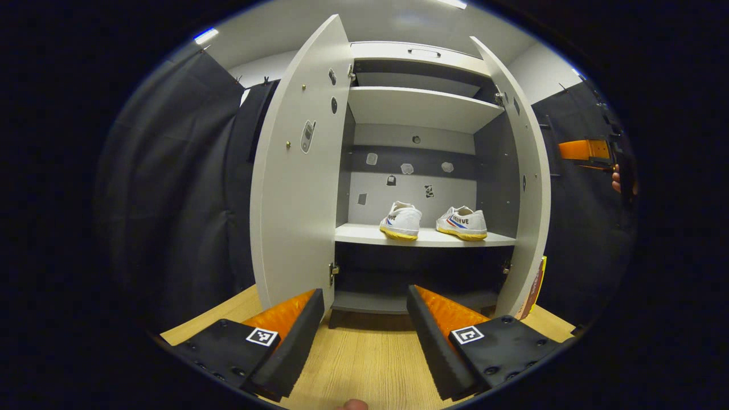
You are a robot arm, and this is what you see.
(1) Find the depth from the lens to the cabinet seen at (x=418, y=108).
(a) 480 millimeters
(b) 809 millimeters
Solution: (a)
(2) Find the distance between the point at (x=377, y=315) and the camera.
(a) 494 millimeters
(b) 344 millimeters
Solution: (a)
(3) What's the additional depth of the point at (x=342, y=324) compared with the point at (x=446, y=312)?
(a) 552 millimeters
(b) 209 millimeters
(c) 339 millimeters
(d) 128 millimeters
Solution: (c)
